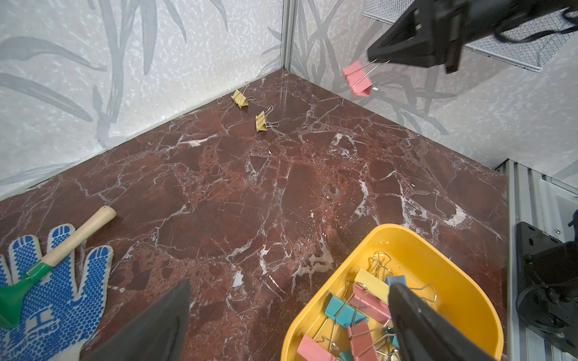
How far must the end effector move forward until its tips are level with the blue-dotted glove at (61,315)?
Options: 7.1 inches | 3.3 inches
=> 3.3 inches
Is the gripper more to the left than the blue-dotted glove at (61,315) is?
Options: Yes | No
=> No
